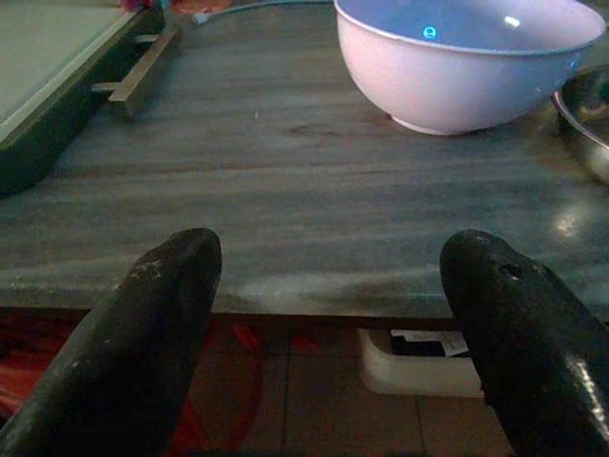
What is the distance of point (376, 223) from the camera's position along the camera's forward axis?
0.177 m

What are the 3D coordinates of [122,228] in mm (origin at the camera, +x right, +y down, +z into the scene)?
(-83, -1, 172)

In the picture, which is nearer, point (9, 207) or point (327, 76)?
point (9, 207)

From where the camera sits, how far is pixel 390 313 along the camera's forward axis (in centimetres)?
15.0

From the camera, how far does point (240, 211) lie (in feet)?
0.587

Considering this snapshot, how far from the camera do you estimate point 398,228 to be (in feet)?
0.574

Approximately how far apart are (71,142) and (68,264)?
0.094m

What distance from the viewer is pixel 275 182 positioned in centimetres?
19.4

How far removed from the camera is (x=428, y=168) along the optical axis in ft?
0.675

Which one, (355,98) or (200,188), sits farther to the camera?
(355,98)

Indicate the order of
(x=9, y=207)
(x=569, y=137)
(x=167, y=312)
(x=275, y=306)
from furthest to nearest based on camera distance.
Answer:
(x=569, y=137), (x=9, y=207), (x=275, y=306), (x=167, y=312)

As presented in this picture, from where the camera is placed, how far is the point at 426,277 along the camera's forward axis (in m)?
0.158

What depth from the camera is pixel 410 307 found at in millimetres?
154

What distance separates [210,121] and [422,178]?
5.03 inches

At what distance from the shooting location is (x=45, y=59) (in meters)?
0.254

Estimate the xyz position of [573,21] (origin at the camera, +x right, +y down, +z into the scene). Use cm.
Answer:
(14.8, -11.6, 21.2)

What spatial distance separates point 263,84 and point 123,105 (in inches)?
3.62

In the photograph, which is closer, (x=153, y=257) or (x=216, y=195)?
(x=153, y=257)

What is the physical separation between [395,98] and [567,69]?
80 millimetres

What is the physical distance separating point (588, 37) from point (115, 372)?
0.804ft

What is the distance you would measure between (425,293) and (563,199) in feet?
0.330

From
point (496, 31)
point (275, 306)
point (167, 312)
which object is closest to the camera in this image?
point (167, 312)

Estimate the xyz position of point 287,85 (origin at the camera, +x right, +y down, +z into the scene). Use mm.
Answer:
(-14, -100, 266)
